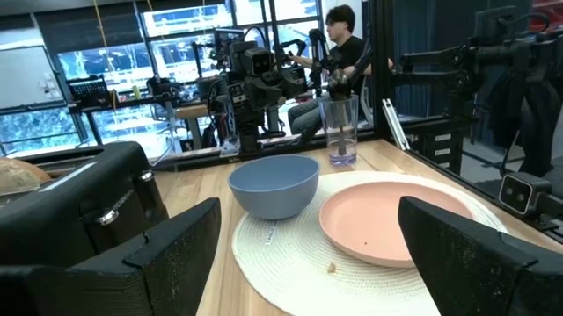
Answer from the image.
1. From where this photo was taken, how far away is point column 277, row 242? Use inches.
16 inches
2. Which one is less deep in the scene, point column 124, row 107 or point column 348, row 282?
Point column 348, row 282
3. How far does the camera sit from point column 95, row 90? Use inches.
136 inches
4. Point column 348, row 268: less than 6 inches from camera?
Nope
5. depth from camera for point column 222, row 235
Use inches.
17 inches
